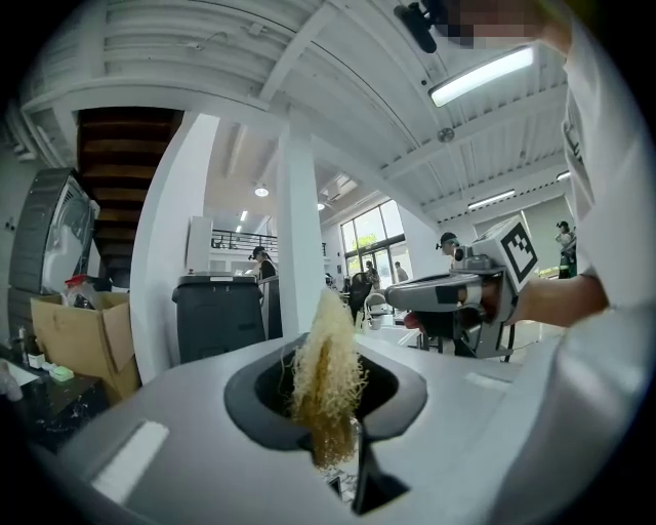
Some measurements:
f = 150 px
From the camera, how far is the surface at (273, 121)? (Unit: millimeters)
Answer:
1063 mm
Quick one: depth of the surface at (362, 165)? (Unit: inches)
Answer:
69.4 in
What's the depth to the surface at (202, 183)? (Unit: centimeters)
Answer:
201.7 cm
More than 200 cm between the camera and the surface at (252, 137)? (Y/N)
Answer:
Y
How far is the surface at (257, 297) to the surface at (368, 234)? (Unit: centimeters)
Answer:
527.2 cm
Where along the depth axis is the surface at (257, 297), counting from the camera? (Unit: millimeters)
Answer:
1010 mm
